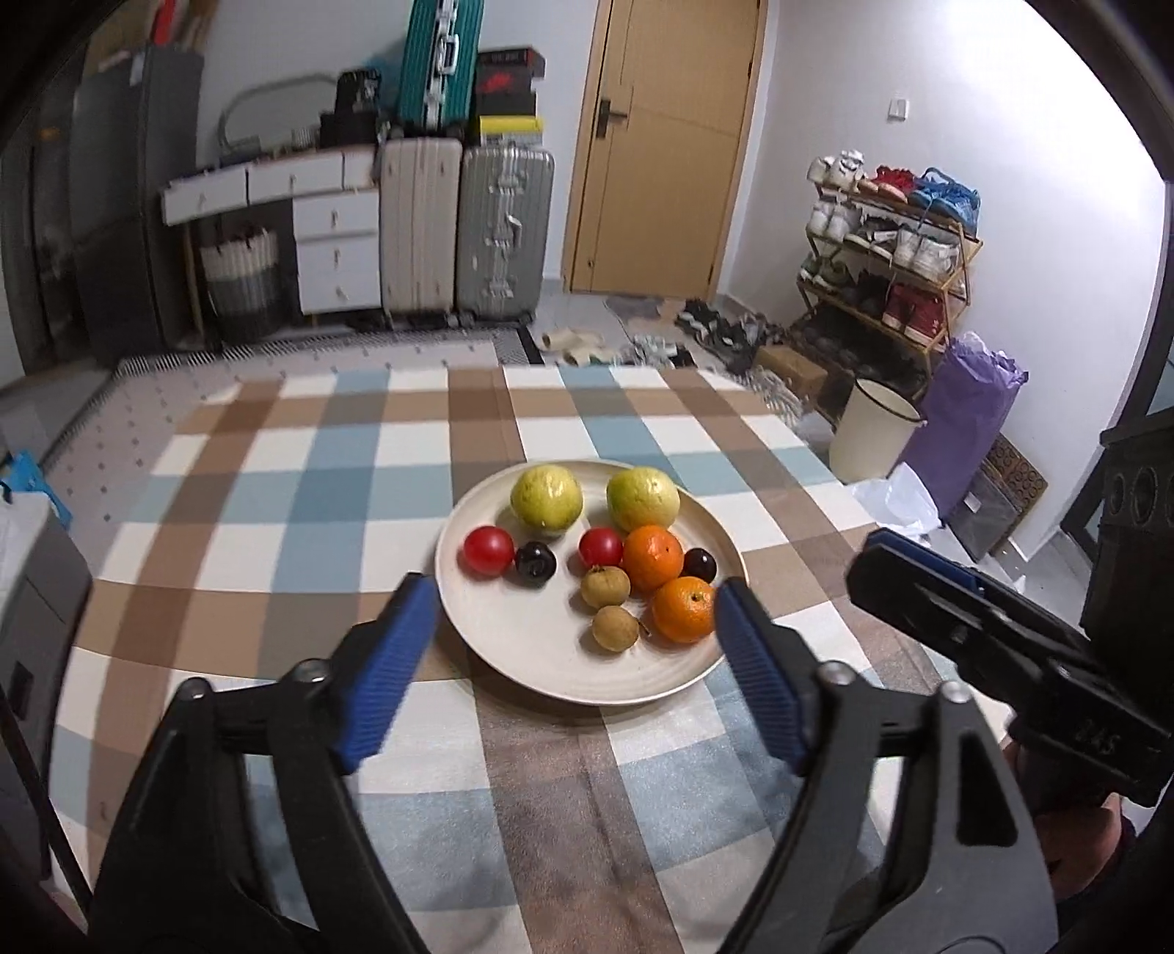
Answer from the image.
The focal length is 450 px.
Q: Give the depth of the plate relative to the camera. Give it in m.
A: 0.281m
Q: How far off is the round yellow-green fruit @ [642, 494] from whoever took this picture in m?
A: 0.340m
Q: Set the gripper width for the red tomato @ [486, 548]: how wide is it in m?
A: 0.035m
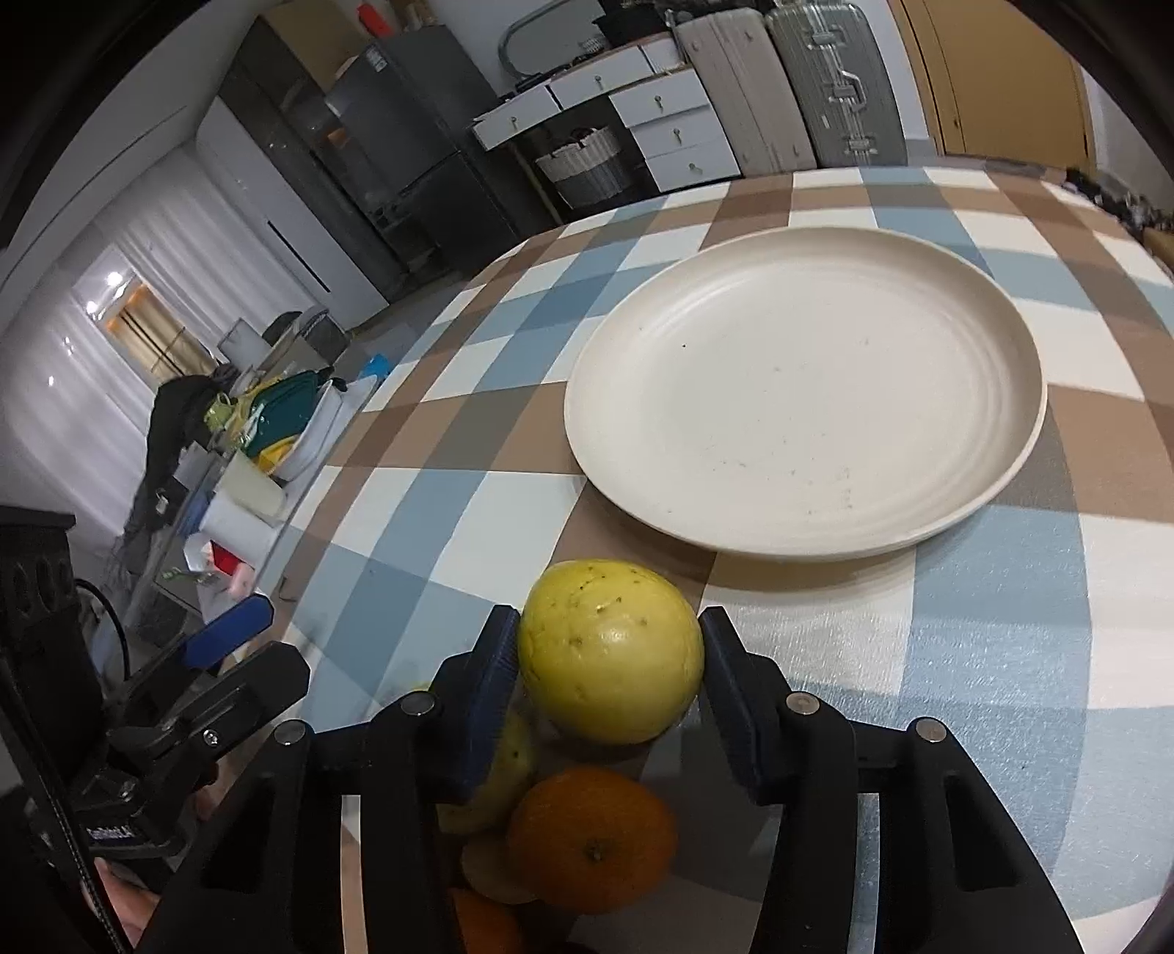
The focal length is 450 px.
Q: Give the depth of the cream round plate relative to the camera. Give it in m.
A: 0.170m
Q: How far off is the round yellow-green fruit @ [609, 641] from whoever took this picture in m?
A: 0.099m
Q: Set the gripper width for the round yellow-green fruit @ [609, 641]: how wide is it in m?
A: 0.046m
